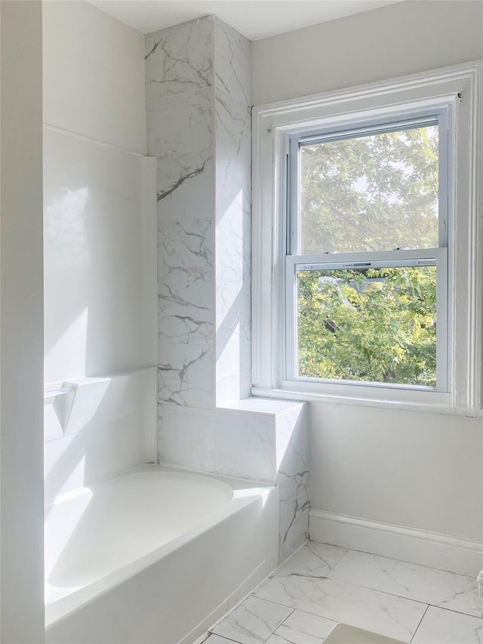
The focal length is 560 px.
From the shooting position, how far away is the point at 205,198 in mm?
2684

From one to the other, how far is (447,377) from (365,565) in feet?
3.04

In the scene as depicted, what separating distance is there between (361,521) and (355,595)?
467 millimetres

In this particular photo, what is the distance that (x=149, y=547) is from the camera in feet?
7.82

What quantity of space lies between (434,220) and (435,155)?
30 cm

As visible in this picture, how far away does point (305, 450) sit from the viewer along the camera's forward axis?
2803 millimetres

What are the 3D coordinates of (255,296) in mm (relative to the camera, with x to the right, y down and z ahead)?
(73, -135, 2943)

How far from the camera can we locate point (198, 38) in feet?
8.81

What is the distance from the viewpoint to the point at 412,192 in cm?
261

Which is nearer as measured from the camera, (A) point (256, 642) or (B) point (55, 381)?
(A) point (256, 642)

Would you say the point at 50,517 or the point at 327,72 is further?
the point at 327,72

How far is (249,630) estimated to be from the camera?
6.70ft

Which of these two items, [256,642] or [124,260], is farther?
[124,260]

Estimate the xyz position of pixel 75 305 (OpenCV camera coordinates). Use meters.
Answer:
(-0.73, -0.07, 2.46)

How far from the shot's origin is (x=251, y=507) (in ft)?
7.64

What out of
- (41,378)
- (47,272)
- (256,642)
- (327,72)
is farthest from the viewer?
(327,72)

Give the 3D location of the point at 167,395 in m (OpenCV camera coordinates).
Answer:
(-0.37, 0.37, 2.85)

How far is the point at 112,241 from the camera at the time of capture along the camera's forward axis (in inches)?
104

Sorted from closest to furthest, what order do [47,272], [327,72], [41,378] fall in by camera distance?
[41,378] → [47,272] → [327,72]

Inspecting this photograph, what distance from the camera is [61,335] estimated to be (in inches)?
94.4

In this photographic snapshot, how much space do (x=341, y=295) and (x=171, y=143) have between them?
1129 mm

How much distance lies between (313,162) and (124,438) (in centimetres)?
168

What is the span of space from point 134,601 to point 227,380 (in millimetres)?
1248
